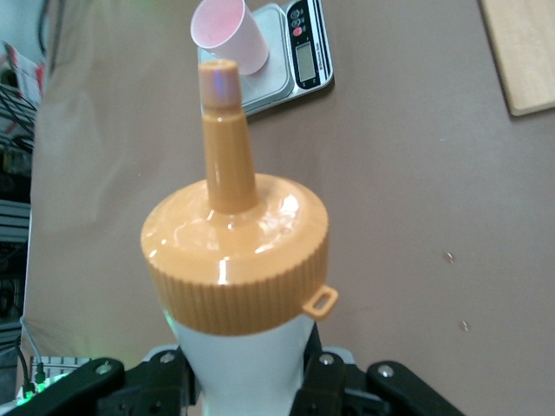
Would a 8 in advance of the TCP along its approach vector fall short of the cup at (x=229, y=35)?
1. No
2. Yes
2
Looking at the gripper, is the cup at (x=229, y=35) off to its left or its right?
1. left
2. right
1
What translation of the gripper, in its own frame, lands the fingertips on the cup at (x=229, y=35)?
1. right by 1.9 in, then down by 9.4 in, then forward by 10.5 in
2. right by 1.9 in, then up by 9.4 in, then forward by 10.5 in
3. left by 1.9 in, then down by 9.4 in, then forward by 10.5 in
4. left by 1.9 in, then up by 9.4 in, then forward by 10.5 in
4
